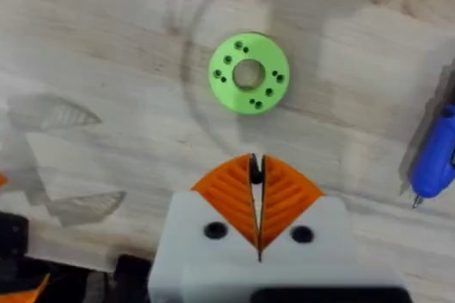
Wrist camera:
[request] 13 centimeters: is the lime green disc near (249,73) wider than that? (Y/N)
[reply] N
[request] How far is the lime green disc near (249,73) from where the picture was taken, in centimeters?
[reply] 36.1 centimeters or so.
